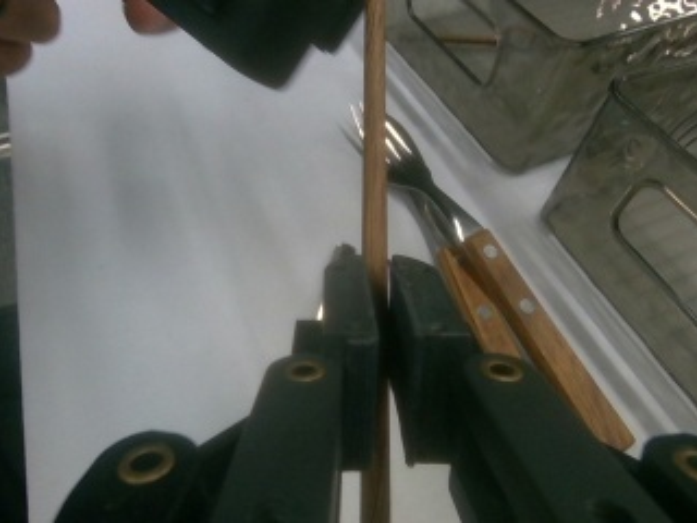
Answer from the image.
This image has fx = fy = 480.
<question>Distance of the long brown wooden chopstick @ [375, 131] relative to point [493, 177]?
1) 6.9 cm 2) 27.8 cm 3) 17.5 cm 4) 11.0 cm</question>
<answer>3) 17.5 cm</answer>
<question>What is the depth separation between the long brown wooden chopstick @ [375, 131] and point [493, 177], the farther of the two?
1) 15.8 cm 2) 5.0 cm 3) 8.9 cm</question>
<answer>1) 15.8 cm</answer>
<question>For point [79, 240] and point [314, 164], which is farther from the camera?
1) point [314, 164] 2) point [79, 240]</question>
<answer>1) point [314, 164]</answer>
